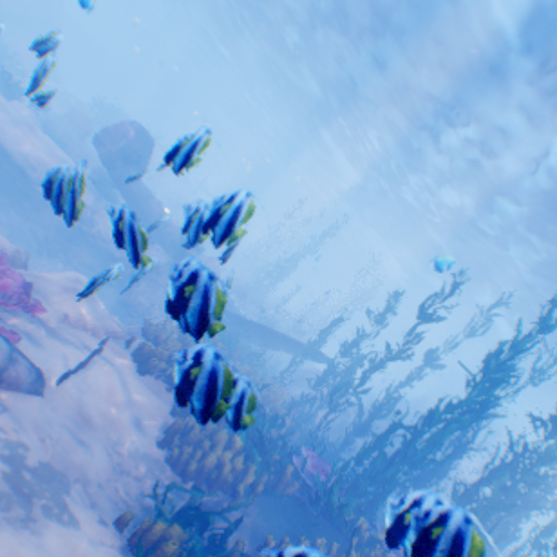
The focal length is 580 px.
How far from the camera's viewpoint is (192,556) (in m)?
7.96

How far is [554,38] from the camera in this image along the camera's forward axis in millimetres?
14699

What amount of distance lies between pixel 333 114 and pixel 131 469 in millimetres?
31573

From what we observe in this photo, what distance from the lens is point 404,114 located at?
2713 cm

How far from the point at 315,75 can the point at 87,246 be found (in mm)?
18882

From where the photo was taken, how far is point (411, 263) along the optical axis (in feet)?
174

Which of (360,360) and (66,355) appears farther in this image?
(360,360)

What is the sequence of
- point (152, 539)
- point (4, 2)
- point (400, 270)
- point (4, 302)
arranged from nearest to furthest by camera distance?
point (152, 539)
point (4, 302)
point (4, 2)
point (400, 270)

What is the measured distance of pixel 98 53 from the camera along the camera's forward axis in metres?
57.3

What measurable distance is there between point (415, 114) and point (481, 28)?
904cm

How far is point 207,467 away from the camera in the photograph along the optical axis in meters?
9.64

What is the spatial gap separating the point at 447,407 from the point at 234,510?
188 inches

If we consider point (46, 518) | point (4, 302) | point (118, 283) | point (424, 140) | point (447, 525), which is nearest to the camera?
point (447, 525)

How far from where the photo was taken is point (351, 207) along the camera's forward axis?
56233 millimetres

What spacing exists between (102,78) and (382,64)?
136 feet

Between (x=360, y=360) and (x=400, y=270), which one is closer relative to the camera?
(x=360, y=360)

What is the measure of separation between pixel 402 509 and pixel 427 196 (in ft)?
103

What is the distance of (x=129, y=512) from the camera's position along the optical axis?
24.3 feet

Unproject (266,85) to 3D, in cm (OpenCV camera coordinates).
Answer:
(-62, -1479, 4665)

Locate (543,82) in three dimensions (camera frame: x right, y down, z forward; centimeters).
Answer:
(764, -554, 1637)

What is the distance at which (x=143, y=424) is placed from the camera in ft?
33.0

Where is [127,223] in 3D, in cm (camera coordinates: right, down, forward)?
(-112, -40, 456)

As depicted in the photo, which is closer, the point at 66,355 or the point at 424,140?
the point at 66,355
